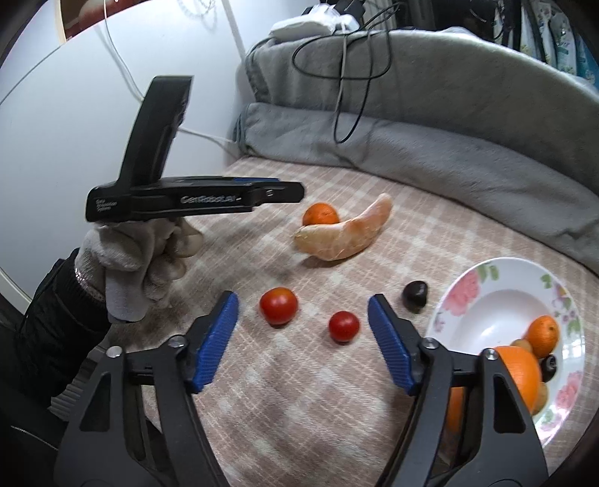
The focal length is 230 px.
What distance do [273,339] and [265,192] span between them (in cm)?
12.2

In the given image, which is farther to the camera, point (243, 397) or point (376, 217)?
point (376, 217)

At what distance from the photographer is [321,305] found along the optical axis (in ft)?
0.650

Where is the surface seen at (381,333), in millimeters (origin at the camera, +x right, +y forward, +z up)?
(37, 94, -44)

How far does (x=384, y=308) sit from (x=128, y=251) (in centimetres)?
17.3

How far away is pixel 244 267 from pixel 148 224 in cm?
12.3

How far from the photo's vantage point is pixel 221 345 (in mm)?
89

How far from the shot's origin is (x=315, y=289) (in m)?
0.211

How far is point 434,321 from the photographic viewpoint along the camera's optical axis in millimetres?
131

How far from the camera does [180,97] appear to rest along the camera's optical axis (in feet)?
0.379

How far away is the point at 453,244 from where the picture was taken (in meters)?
0.203

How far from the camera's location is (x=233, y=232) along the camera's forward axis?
28.7 cm

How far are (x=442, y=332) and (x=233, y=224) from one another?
26.7cm

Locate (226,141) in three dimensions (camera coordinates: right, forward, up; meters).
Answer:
(-0.151, 0.422, 0.192)

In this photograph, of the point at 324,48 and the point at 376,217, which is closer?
the point at 376,217

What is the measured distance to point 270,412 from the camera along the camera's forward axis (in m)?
0.138

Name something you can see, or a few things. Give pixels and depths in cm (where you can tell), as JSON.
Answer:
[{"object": "mandarin", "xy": [542, 335]}, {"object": "dark small fruit", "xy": [415, 296], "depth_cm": 16.5}, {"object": "white wall", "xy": [75, 112]}, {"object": "flowered plate", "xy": [486, 318], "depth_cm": 13.7}]

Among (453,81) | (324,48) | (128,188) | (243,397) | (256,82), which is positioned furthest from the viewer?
(256,82)
